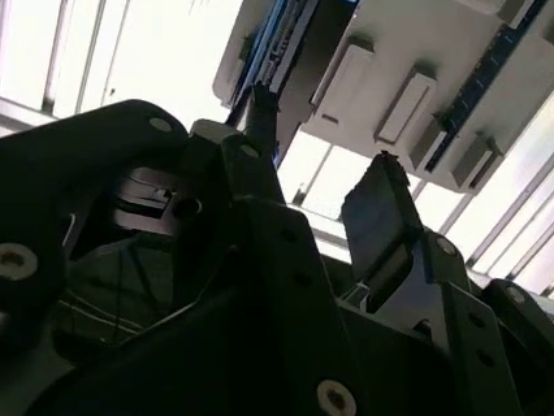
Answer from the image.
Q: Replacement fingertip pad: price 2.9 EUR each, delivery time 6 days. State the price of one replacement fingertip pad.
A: One replacement fingertip pad costs 2.9 EUR.
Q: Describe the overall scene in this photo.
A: Dark mechanical gripper parts with round metal fasteners fill the foreground, seen against a very bright background. Behind them is a pale grey structure with raised rectangular blocks and dark bluish strips, set at an angle. Bright white areas crossed by thin grey bars surround it.
Q: How far is the surface at (99, 128) from me, looking through this camera? Tell me briefly.
A: Its depth is about 9.6 cm.
Q: Going by depth from the camera, is the disk located at (301, 13) the nearer one relative to the surface at (306, 269)?
A: no
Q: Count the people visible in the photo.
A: There are no people visible in the photo.
